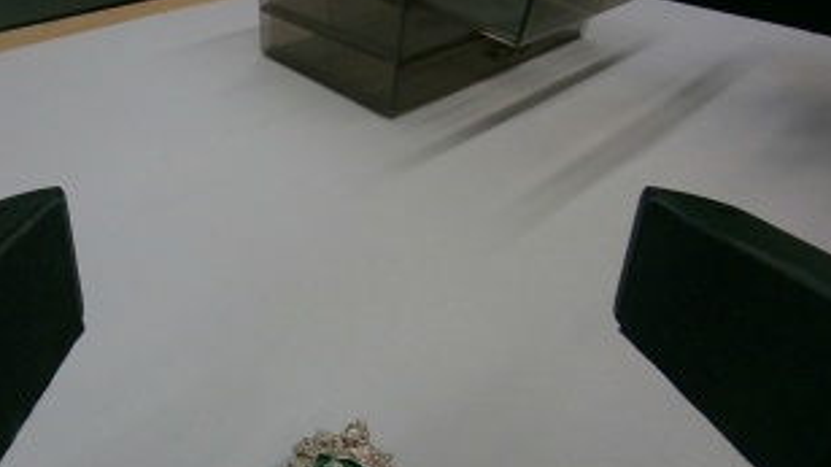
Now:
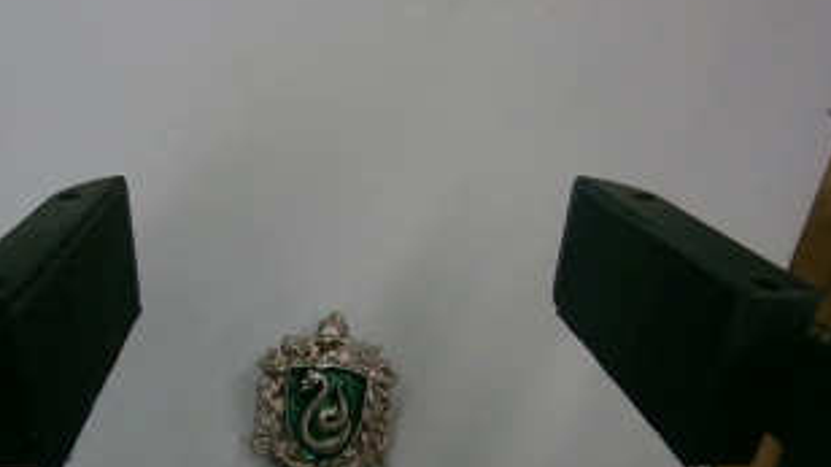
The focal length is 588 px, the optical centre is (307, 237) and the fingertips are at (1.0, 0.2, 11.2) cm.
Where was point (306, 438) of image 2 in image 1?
out of view
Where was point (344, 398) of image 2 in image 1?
out of view
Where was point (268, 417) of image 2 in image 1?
out of view
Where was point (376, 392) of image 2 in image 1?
out of view
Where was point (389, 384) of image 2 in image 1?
out of view
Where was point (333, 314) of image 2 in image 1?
[359, 421]
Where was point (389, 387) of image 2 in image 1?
out of view
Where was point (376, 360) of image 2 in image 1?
[386, 464]
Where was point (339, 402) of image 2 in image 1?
out of view
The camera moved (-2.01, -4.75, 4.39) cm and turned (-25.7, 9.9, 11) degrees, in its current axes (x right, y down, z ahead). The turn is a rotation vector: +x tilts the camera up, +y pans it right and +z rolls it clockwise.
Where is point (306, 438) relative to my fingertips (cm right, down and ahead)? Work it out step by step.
In image 1: out of view, so can't triangulate
Estimated depth ≈ 14.0 cm
Right of the camera = (x - centre x) * depth / focal length = (306 - 307) * 14.0 / 588 = 0.0 cm
Down from the camera = (y - centre y) * depth / focal length = (438 - 237) * 14.0 / 588 = 4.8 cm
Offset = (right, down, depth) - fingertips = (0.0, 4.8, 14.0) - (1.0, 0.2, 11.2) = (-1.0, 4.6, 2.8) cm
Is that point where the fingertips would close? no
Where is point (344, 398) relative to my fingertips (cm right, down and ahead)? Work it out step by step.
In image 1: out of view, so can't triangulate
Estimated depth ≈ 14.1 cm
Right of the camera = (x - centre x) * depth / focal length = (344 - 307) * 14.1 / 588 = 0.9 cm
Down from the camera = (y - centre y) * depth / focal length = (398 - 237) * 14.1 / 588 = 3.9 cm
Offset = (right, down, depth) - fingertips = (0.9, 3.9, 14.1) - (1.0, 0.2, 11.2) = (-0.1, 3.7, 2.9) cm
Is that point where the fingertips would close? no
